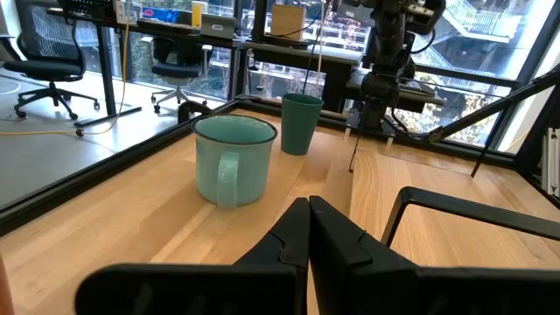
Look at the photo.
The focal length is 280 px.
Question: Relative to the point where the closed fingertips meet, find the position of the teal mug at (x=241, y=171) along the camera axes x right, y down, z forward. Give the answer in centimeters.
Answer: (-6.0, -0.6, 24.1)

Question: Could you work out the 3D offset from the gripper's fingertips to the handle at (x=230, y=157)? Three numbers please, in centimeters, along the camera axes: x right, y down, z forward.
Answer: (-7.1, -2.3, 22.3)

